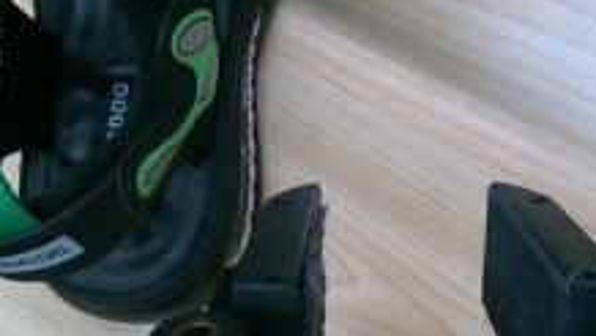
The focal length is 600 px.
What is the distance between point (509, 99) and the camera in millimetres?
195

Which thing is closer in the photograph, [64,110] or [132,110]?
[132,110]

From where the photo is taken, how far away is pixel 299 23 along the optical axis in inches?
8.15

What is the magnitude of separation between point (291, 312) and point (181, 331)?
0.013 m

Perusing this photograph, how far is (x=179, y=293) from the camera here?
176 mm

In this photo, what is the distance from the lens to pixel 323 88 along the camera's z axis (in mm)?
204

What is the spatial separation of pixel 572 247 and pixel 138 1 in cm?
10.7

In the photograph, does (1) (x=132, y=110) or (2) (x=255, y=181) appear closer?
(1) (x=132, y=110)

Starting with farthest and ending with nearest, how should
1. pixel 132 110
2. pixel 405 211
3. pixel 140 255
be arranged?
1. pixel 405 211
2. pixel 140 255
3. pixel 132 110

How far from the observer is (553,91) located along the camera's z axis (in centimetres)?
19.3

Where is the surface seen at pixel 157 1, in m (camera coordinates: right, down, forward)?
(-0.032, -0.038, 0.142)

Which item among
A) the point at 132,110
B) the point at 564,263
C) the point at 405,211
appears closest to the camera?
the point at 564,263

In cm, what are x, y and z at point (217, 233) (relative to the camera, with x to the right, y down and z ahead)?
(-2.3, 1.9, 17.5)

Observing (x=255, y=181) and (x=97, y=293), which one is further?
(x=255, y=181)

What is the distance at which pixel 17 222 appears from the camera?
0.406 ft

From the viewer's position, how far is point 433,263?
19.4 cm

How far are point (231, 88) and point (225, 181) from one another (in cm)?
2.8

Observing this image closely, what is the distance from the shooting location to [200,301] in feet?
0.605

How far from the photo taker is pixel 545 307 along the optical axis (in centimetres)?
7.4

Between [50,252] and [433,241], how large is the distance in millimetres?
116

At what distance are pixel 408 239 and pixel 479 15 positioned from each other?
8.0 centimetres

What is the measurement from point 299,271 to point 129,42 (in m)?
0.128

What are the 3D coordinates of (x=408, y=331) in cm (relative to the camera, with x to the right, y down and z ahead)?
(3.7, 5.5, 19.3)
